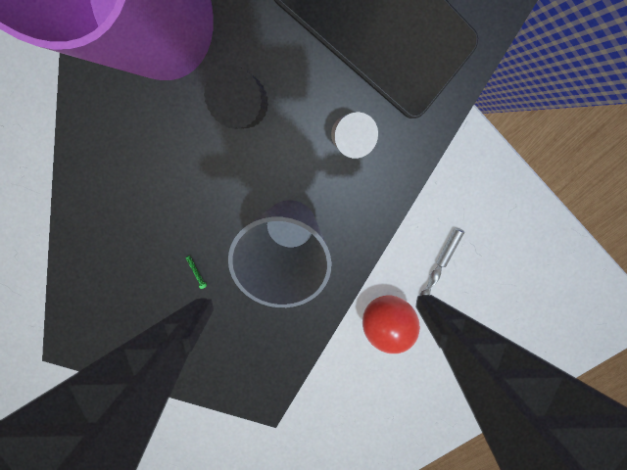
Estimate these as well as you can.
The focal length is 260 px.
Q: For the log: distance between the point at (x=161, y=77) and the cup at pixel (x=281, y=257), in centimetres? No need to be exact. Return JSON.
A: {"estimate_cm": 17}
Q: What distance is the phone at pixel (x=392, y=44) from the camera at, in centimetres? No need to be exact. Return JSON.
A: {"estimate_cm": 19}
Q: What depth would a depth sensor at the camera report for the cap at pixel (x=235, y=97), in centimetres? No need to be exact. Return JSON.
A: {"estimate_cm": 19}
